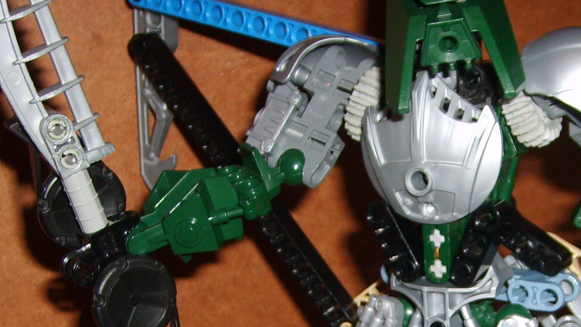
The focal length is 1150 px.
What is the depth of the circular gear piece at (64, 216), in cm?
30.7
